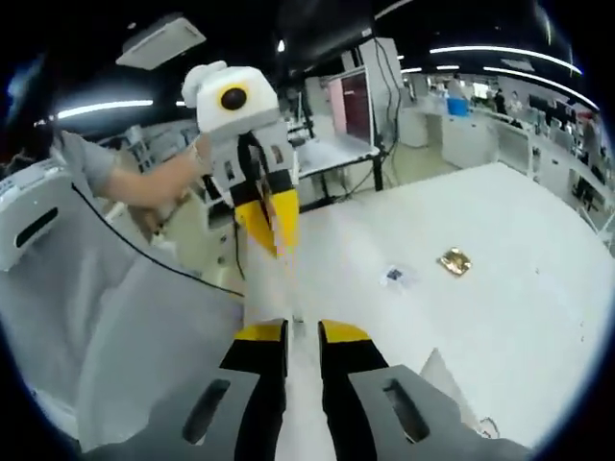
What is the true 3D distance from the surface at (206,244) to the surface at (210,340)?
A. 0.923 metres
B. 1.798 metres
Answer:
B.
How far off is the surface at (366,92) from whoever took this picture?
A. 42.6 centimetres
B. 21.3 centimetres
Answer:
A.
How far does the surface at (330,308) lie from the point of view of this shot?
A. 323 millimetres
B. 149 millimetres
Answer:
A.
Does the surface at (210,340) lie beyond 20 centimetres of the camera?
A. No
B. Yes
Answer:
B.
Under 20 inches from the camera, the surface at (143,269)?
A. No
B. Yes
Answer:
B.
